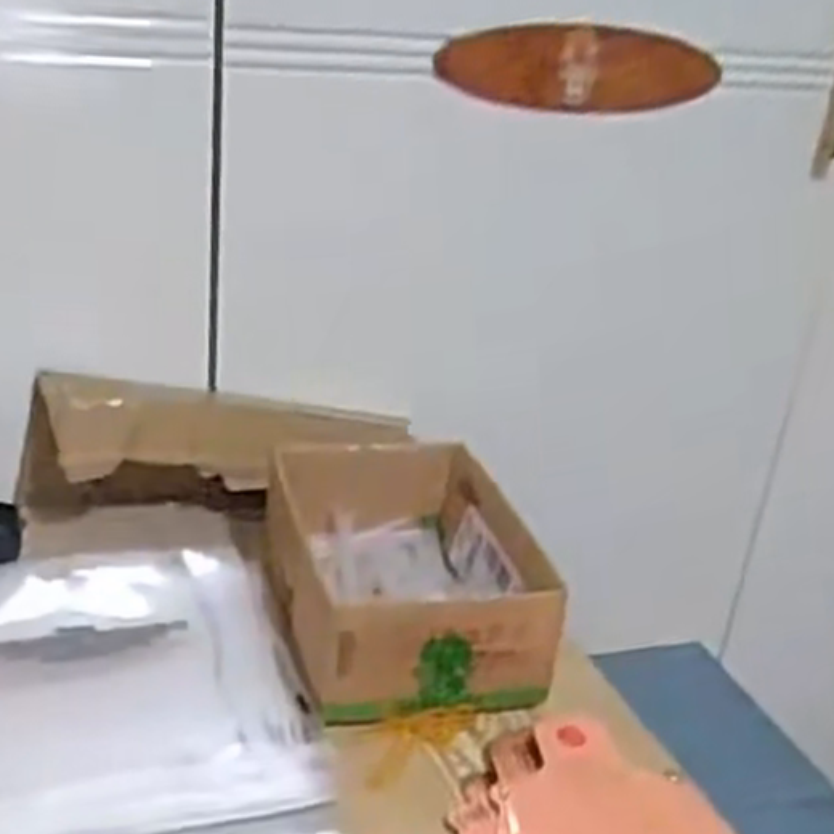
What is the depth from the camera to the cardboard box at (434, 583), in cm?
69.8
